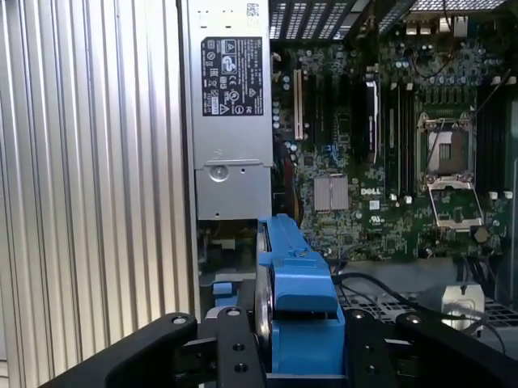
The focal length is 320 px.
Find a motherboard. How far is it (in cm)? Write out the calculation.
Pixel: (391, 125)
Endpoints: (393, 32), (393, 259)
Span in pixels = 259 - 32 = 227 px
Physical span ~ 29.2 cm
Distance from the camera = focal length * physical span / span in pixels = 320 * 29.2 / 227 = 41.2 cm
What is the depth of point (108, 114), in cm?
41.9
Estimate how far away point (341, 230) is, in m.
0.421
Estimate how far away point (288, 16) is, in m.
0.334
